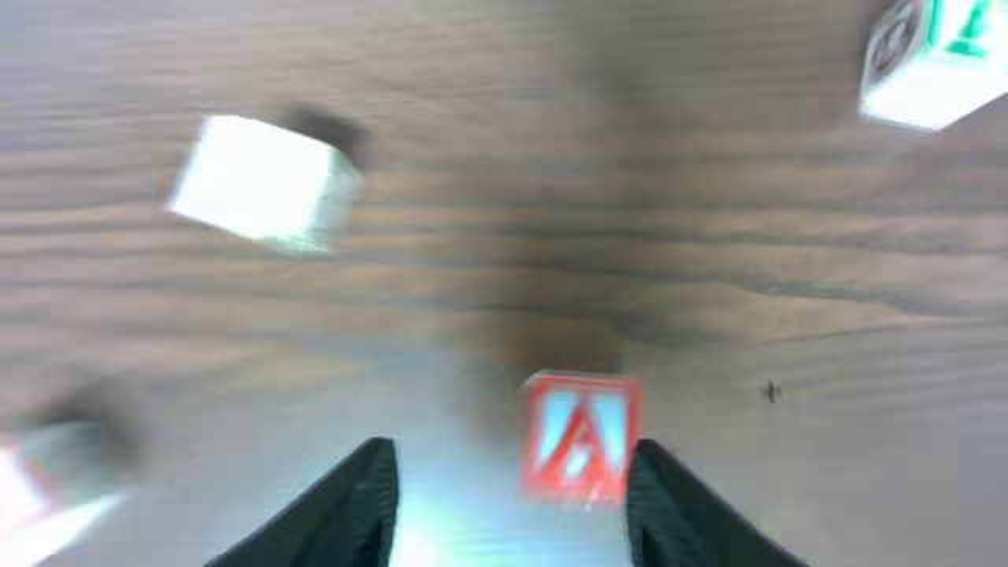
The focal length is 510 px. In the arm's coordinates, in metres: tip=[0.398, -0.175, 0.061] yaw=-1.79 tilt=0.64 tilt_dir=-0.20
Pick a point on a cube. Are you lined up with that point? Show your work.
Cube: pixel (580, 437)
Spot straight below the gripper: (508, 427)
Offset right in the picture ≈ 0.019 m
Offset up in the picture ≈ 0.000 m
Picture right, in the arm's axes = (cos(yaw), sin(yaw)) = (cos(-1.79), sin(-1.79)) = (-0.217, -0.976)
Picture up, in the arm's axes = (-sin(yaw), cos(yaw)) = (0.976, -0.217)
Move = offset right × picture right + offset up × picture up = 0.019 × (-0.217, -0.976) + 0.000 × (0.976, -0.217) = (-0.004, -0.019) m
Goal = tip + move = (0.398, -0.175) + (-0.004, -0.019) = (0.394, -0.194) m
Length of the move = √((-0.004)² + (-0.019)²) = 0.019 m
Lined up (within 0.02 m)? 0.019 < 0.02, so yes
